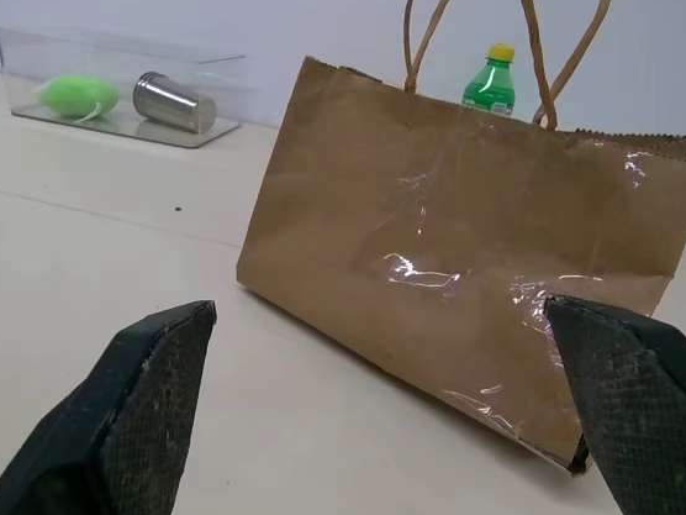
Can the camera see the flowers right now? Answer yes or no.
no

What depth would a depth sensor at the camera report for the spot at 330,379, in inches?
10 inches

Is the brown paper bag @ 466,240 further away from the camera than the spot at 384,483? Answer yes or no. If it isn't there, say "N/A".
yes

